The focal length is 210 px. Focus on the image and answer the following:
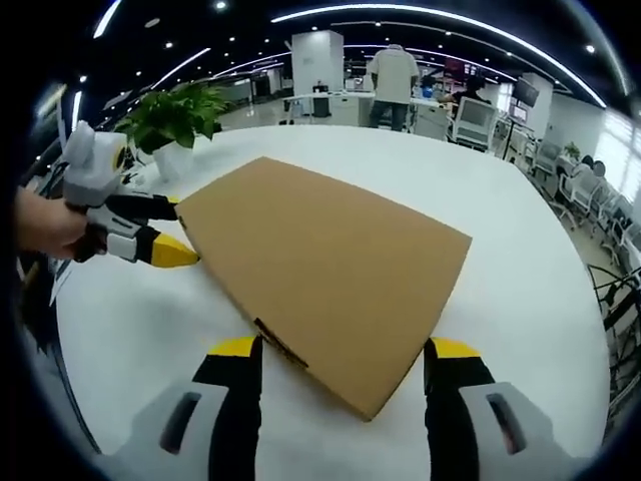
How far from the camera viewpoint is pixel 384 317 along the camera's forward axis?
4.06 inches

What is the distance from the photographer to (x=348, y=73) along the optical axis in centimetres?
454.5

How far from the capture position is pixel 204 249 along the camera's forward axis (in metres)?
0.14

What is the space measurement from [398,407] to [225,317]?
0.649ft

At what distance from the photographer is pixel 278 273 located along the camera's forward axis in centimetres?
12.5

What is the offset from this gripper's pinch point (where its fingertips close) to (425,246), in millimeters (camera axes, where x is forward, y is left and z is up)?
(8, -49, 54)

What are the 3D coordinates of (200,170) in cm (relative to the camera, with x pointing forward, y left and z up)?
(52.9, 42.3, 22.9)

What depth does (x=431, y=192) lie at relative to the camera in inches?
15.07

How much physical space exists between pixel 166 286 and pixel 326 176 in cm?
26.9

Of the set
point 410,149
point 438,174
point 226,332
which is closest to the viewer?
point 226,332

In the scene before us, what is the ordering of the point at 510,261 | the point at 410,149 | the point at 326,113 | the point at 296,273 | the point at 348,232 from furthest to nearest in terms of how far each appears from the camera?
the point at 326,113 > the point at 410,149 > the point at 510,261 > the point at 348,232 > the point at 296,273

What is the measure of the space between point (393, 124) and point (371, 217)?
8.489 feet

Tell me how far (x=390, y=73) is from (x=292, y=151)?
83.00 inches

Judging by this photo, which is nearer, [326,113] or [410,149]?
[410,149]

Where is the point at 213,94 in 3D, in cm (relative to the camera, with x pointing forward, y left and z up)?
(43.2, 36.9, 44.9)

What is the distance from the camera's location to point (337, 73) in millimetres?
4088

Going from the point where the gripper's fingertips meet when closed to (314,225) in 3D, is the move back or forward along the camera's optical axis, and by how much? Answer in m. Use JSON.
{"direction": "forward", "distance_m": 0.027}

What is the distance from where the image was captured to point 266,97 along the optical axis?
15.756 ft

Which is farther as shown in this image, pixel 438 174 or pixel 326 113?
pixel 326 113

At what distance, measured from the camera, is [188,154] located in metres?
0.50

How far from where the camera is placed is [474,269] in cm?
24.4

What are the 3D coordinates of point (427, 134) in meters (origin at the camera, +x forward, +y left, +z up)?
(2.398, -1.225, 1.484)

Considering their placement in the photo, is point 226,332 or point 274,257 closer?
point 274,257

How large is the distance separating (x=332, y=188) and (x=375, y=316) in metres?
0.13

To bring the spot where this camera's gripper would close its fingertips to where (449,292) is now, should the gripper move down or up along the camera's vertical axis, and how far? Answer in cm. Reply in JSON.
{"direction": "up", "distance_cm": 2.7}

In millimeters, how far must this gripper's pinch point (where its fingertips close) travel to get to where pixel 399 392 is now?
90

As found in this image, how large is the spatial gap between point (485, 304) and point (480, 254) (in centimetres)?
8.9
